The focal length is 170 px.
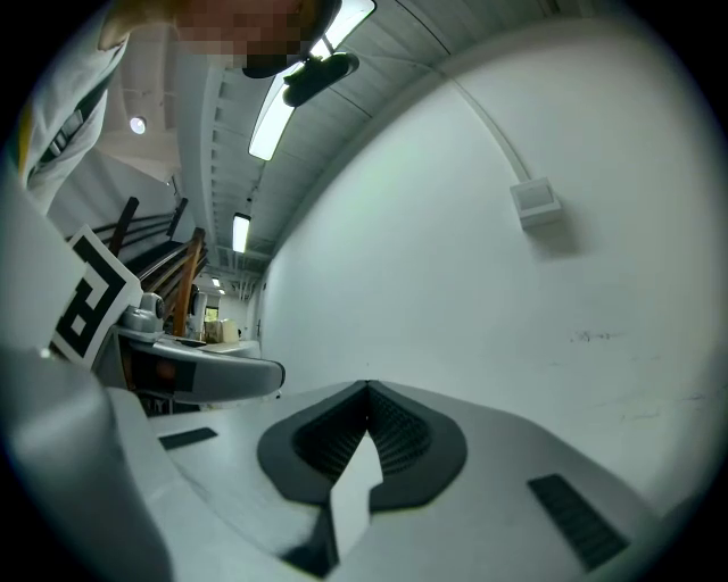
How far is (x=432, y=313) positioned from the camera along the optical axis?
16.54 inches

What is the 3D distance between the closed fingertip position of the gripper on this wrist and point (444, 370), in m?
0.348

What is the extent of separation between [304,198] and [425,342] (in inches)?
85.09

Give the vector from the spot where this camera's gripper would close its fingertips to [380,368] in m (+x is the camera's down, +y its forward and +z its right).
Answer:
(0.193, 0.414, 0.052)

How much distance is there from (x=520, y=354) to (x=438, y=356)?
0.182 m

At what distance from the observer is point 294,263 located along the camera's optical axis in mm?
1560

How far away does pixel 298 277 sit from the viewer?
136.0cm

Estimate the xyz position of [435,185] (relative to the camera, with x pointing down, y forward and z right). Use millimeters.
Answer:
(-334, 471, 217)

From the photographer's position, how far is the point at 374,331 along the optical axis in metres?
0.572

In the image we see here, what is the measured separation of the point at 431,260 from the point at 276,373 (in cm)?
43.8

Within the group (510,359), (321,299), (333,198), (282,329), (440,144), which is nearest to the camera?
(510,359)

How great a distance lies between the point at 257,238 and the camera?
2765 mm

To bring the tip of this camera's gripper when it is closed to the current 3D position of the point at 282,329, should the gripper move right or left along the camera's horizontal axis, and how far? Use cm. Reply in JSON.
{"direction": "left", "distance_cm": 78.4}

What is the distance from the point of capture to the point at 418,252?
0.487 metres

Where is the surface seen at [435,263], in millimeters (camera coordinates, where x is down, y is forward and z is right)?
(-76, 438, 183)

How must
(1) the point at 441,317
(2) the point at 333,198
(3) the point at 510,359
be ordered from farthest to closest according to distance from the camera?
(2) the point at 333,198 > (1) the point at 441,317 > (3) the point at 510,359

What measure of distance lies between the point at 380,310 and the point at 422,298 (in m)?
0.164

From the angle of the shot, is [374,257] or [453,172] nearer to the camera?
[453,172]

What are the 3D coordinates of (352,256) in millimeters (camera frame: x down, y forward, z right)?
(-160, 767, -64)

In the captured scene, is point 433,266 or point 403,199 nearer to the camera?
point 433,266

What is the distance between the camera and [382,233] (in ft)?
2.056

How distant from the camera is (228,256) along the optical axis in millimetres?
2975

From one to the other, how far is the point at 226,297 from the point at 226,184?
4.491m

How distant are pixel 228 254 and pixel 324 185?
9.615 feet

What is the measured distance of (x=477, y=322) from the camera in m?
0.330

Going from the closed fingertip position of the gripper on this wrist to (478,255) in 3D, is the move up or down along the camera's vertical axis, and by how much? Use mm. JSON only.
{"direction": "up", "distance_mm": 137}

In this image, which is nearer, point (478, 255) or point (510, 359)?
point (510, 359)
